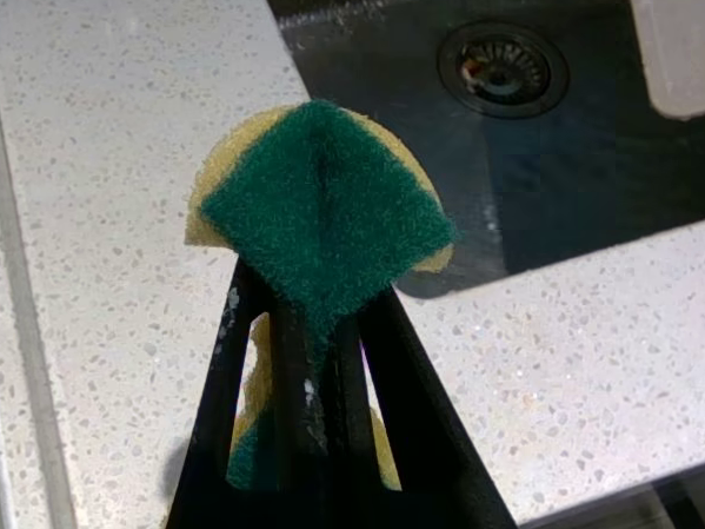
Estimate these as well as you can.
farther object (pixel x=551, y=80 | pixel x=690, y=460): pixel x=551, y=80
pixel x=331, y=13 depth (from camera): 73.0 cm
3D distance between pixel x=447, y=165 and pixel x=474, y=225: 6.2 cm
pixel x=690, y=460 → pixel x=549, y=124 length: 43.2 cm
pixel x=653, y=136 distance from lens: 71.1 cm
